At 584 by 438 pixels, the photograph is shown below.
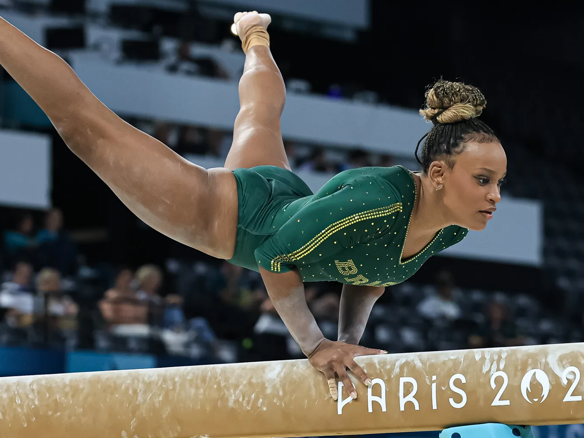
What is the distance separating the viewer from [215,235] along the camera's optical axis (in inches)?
262

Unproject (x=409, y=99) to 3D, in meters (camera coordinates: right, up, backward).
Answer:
(1.57, 1.60, -29.85)

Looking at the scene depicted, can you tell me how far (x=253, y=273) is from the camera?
20.6 metres

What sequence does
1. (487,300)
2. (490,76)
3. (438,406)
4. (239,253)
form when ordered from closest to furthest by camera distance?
(438,406)
(239,253)
(487,300)
(490,76)

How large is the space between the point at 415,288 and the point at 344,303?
1672 centimetres

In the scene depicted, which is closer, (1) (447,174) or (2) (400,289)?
(1) (447,174)

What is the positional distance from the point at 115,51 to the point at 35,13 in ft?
3.81

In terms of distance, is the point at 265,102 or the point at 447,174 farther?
the point at 265,102

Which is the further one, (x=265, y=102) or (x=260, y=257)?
(x=265, y=102)

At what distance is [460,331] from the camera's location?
2066 cm

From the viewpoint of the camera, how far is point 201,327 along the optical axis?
57.8 feet

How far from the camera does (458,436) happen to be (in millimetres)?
5678

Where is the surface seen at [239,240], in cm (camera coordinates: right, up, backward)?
(-15, -6, -663)

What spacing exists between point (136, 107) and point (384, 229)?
1730cm

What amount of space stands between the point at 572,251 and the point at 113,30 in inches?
338

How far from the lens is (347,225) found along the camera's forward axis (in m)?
5.86

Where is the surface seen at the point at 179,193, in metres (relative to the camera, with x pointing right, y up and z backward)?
(-0.33, 0.07, -6.50)

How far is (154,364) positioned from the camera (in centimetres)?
1578

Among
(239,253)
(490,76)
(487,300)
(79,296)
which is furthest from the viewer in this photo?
(490,76)

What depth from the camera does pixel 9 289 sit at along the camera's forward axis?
16079 millimetres

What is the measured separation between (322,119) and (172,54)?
8.01ft

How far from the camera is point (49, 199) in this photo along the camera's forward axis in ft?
75.5

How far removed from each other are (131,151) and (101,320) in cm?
998
